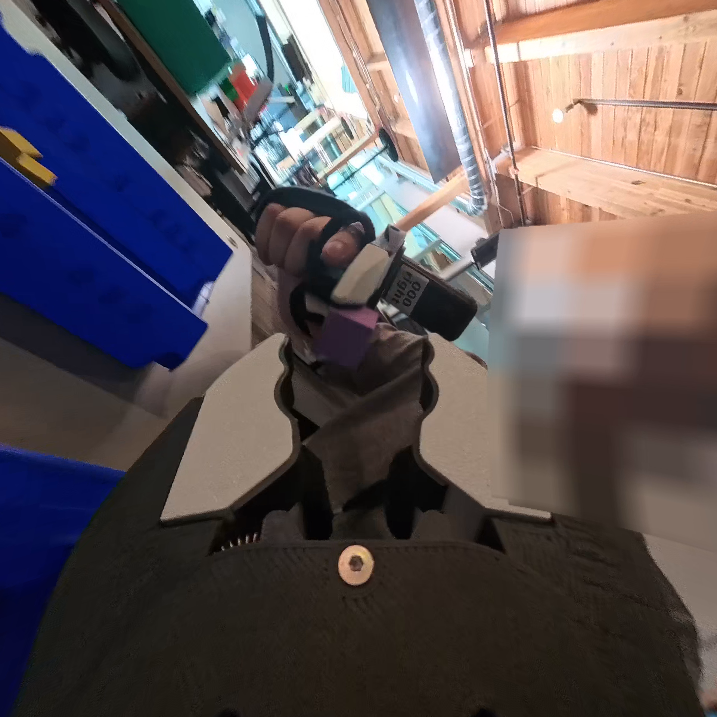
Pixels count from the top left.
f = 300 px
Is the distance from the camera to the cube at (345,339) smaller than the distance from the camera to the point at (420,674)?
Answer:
No.
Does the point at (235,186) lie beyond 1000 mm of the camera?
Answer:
Yes.
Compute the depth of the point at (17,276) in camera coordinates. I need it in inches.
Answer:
9.3 in.
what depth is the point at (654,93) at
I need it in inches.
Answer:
90.1 in.
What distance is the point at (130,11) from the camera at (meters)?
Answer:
1.257 m.
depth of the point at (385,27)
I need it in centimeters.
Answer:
325.4 cm.
